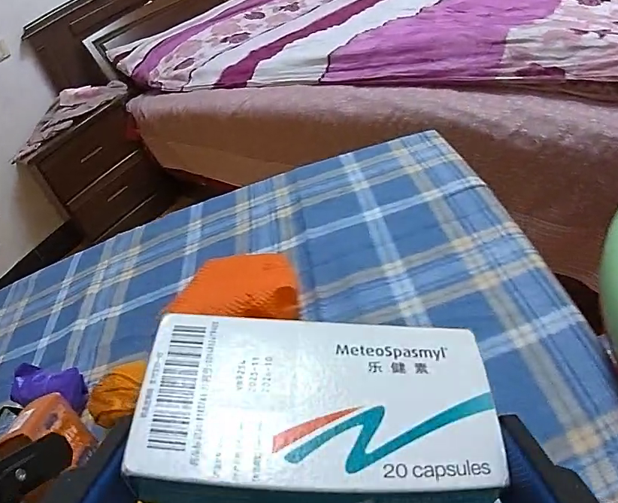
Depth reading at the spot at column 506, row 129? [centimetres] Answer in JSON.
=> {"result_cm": 64}
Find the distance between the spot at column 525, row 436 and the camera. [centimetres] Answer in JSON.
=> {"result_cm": 9}
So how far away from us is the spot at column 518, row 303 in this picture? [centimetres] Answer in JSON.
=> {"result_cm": 24}
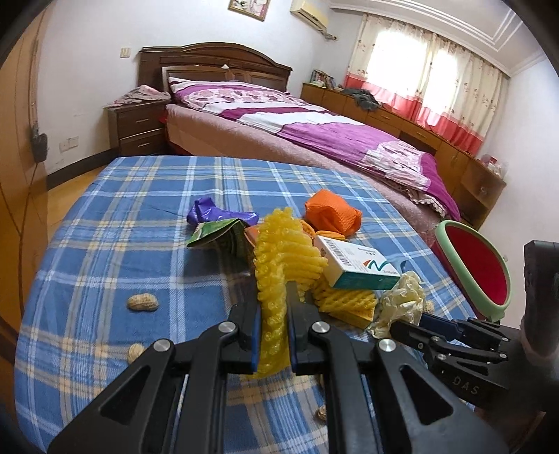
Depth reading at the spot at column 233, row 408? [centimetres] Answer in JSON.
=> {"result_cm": 11}
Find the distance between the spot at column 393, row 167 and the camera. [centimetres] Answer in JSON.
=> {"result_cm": 75}
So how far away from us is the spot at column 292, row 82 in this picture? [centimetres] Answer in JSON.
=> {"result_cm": 273}
